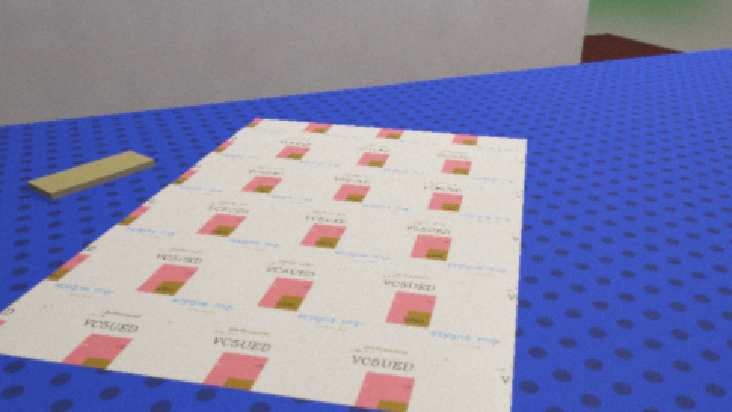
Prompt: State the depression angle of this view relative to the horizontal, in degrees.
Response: Approximately 25 deg

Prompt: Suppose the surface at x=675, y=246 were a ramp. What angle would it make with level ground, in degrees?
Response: Approximately 0 deg

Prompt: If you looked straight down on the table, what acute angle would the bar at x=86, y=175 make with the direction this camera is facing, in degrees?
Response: Approximately 40 deg

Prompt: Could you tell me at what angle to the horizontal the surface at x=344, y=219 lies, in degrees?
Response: Approximately 0 deg

